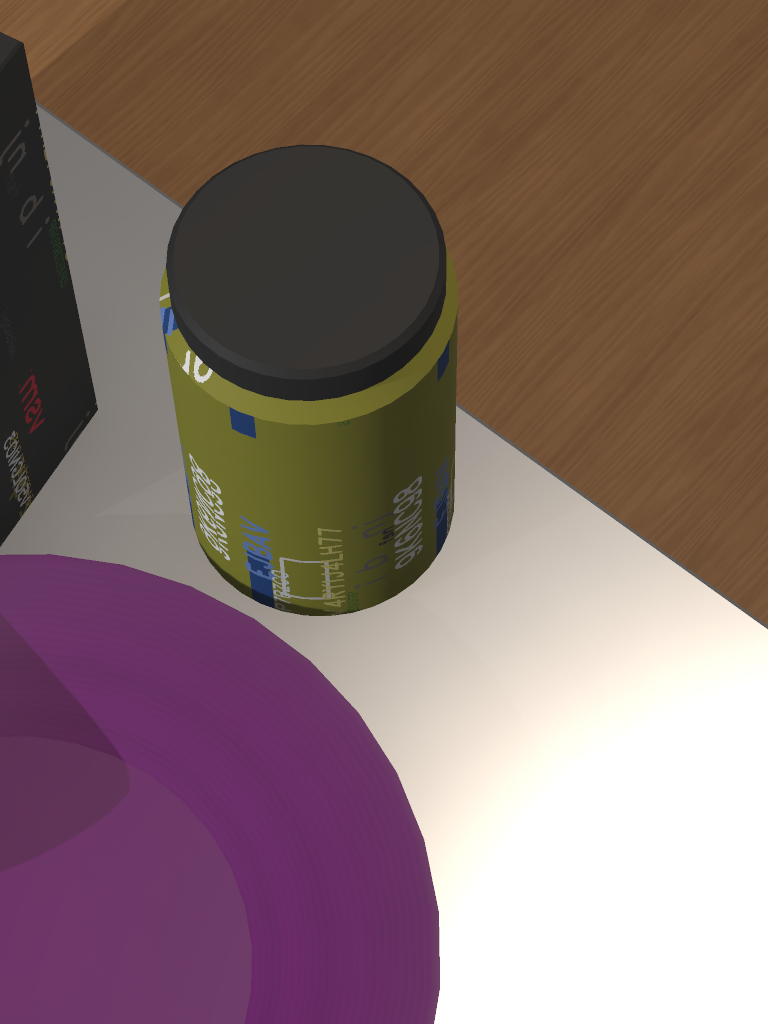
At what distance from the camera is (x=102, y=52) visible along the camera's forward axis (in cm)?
183.2

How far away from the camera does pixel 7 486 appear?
851 mm

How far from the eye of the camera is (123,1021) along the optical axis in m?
0.792

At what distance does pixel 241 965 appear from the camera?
799 millimetres

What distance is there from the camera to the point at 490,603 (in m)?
0.857

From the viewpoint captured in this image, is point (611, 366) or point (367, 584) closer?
point (367, 584)

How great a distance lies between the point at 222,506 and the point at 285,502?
2.9 cm

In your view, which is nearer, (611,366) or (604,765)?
(604,765)

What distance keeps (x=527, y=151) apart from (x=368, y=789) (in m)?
1.032

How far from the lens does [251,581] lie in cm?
84.1

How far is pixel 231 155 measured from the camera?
1791mm

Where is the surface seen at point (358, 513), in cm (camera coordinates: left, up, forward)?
(0.7, 0.0, 79.6)

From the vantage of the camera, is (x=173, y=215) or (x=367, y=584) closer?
(x=367, y=584)

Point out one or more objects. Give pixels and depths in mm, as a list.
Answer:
- jar [314, 377]: 733 mm

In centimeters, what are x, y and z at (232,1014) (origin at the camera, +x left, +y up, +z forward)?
(4.3, -14.2, 79.2)

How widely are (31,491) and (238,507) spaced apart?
0.097 m

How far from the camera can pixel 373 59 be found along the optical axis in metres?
1.826

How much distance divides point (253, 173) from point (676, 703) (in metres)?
0.209
